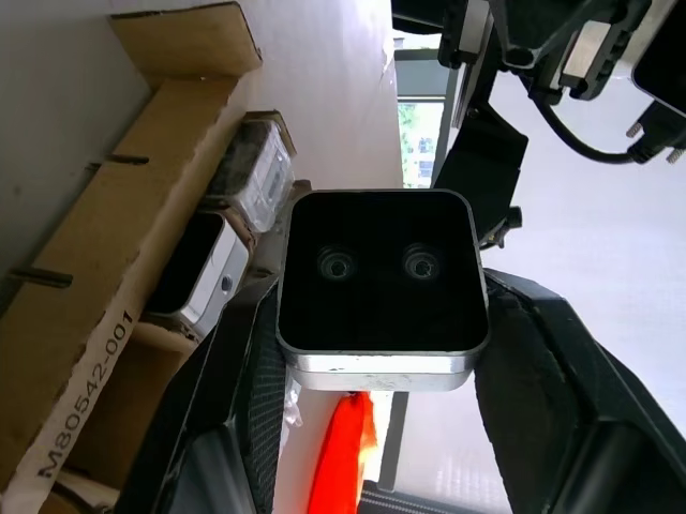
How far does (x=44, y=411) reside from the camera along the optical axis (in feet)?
0.314

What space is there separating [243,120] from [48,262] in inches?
3.47

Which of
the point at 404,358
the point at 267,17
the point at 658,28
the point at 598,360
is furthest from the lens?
the point at 267,17

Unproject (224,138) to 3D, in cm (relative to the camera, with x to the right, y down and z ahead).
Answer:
(-4.3, -4.4, 16.0)

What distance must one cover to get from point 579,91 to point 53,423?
18.6 cm

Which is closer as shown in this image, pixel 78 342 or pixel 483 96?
pixel 78 342

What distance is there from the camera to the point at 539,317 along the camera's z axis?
7.1cm

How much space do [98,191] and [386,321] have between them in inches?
4.17

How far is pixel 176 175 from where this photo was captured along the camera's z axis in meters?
0.139

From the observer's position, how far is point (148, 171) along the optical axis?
141mm

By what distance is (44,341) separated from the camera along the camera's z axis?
10.6 cm

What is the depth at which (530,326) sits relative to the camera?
71 millimetres

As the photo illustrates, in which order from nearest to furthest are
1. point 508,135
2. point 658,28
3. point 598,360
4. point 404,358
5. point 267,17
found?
1. point 598,360
2. point 404,358
3. point 658,28
4. point 508,135
5. point 267,17

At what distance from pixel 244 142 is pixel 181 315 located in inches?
2.89

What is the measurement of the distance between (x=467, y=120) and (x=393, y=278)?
10.5 cm

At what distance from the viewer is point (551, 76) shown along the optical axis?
14.7cm

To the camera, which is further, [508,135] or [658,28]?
[508,135]

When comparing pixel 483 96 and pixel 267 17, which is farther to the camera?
pixel 267 17

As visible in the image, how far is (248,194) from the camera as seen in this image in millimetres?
155

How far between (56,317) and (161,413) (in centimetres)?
6.8

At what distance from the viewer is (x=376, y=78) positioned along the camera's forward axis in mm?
477

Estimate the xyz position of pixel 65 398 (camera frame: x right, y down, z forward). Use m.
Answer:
(-0.065, 0.034, 0.100)

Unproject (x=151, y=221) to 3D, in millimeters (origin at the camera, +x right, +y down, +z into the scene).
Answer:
(-56, -10, 128)
